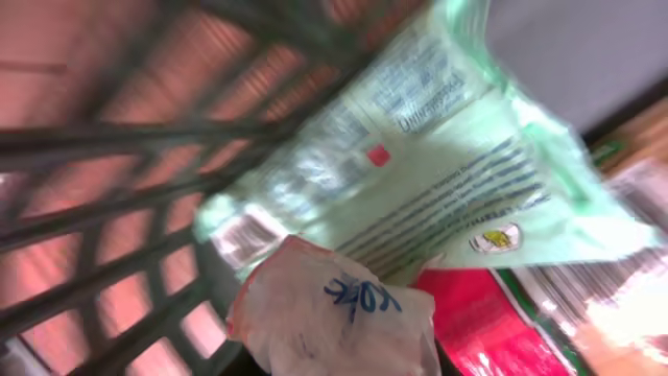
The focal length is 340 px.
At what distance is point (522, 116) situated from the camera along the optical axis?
8.7cm

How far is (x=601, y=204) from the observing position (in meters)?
0.08

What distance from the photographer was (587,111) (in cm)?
10.2

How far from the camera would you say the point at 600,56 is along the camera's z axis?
0.10 metres

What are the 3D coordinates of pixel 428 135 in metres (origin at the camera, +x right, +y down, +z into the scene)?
(0.027, -0.016, 0.099)

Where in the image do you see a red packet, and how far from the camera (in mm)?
(491, 324), 103 mm

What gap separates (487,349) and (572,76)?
0.284 feet

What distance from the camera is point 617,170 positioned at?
0.308 ft

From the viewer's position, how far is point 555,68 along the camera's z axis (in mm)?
101

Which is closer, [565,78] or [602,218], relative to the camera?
[602,218]

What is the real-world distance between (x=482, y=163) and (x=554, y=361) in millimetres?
62

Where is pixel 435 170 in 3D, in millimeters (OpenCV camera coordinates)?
(30, -5, 100)

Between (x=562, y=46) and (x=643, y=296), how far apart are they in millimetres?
71

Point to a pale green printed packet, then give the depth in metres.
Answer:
(438,157), 0.099 metres

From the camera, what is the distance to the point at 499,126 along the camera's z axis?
0.295ft

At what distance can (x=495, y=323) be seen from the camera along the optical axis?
10.3cm

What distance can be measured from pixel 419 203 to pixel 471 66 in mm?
41
